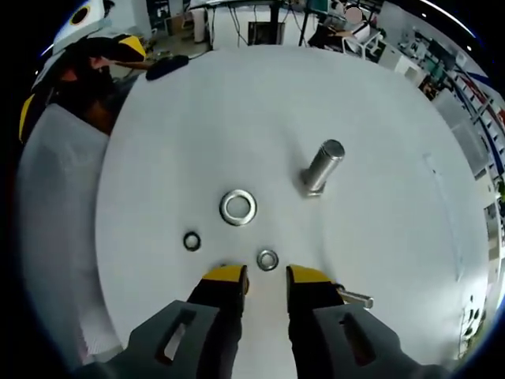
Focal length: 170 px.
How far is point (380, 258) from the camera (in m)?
0.139
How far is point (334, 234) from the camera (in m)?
0.149
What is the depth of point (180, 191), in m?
0.161
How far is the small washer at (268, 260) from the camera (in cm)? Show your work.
True span ≈ 1.9 cm
Opposite edges: (256, 260), (278, 260)
Span in the image = 278 - 256 = 22 px
Depth = focal length × true span / span in the image = 170 × 1.9 / 22 = 14.7 cm
